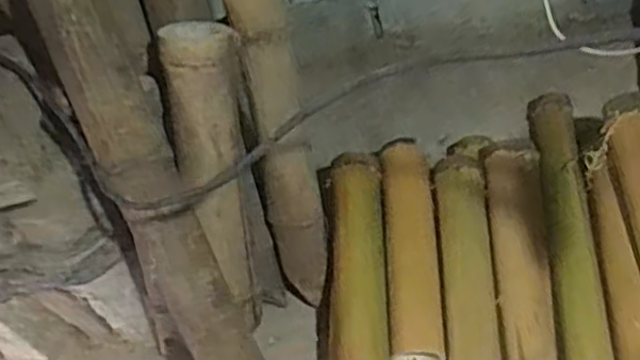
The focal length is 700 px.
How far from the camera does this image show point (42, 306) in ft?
3.133

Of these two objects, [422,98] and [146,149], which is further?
[422,98]

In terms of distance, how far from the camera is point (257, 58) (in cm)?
79.9

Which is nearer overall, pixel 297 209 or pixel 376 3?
pixel 297 209

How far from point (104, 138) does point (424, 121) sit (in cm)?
61.4

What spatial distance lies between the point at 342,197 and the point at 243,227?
0.541ft

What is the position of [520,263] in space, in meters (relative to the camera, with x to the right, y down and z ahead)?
(0.279, 0.116, 0.937)

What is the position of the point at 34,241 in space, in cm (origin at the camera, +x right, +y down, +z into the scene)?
(-32.2, 7.2, 84.4)

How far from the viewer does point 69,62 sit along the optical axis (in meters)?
0.737

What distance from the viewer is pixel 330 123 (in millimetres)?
1192

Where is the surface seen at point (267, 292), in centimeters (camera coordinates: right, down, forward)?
(-7.3, 16.2, 100.5)

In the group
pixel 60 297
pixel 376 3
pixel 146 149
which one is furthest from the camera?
pixel 376 3

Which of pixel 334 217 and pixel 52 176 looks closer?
pixel 52 176

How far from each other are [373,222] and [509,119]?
1.186 ft

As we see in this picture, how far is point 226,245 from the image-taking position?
0.889 m

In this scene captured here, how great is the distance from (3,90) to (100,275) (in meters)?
0.239

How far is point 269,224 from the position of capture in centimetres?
94.1

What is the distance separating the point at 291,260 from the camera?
0.978m

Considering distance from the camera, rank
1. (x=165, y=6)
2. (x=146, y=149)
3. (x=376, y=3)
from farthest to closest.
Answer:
(x=376, y=3) → (x=165, y=6) → (x=146, y=149)

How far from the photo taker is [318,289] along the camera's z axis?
1.005 meters

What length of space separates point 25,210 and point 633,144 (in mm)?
769

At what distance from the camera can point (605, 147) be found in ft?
3.122

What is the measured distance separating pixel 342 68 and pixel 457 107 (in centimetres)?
21.8
